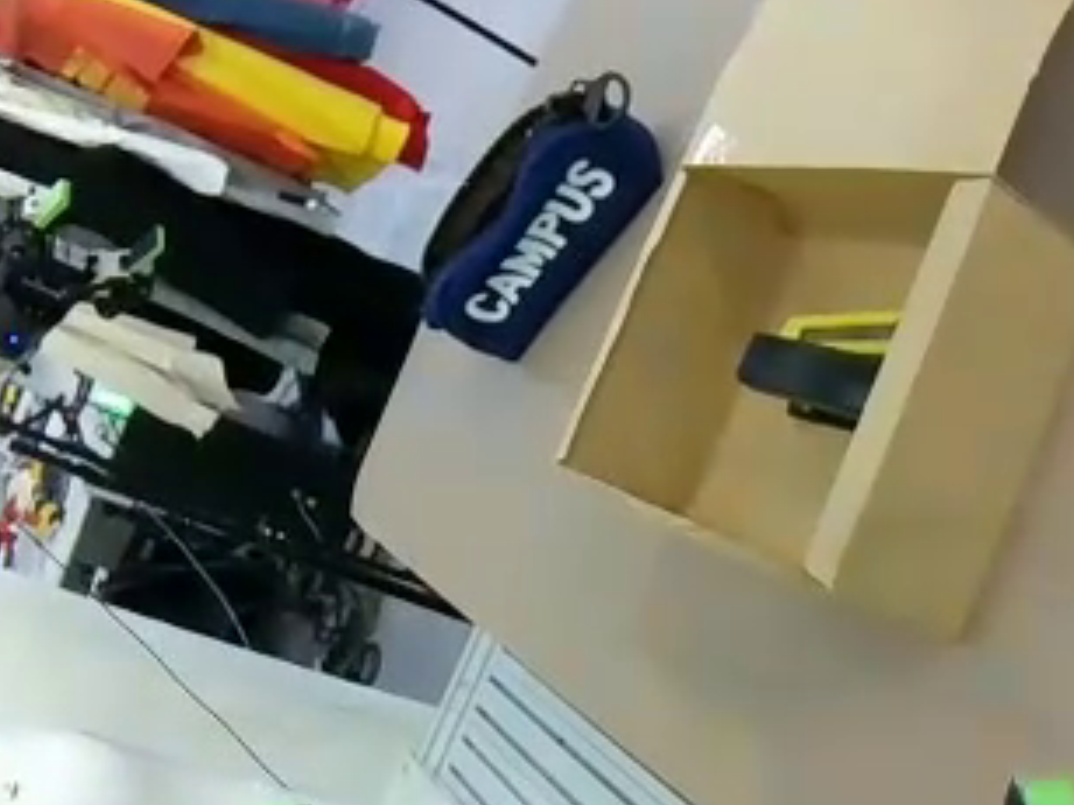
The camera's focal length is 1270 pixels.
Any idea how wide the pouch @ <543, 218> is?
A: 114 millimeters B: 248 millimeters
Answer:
A: 114 millimeters
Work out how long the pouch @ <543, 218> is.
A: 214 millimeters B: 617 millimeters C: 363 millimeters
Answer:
A: 214 millimeters
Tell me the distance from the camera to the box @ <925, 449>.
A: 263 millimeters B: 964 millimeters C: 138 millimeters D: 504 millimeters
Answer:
D: 504 millimeters
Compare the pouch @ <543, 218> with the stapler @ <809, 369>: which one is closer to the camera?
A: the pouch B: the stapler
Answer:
B: the stapler
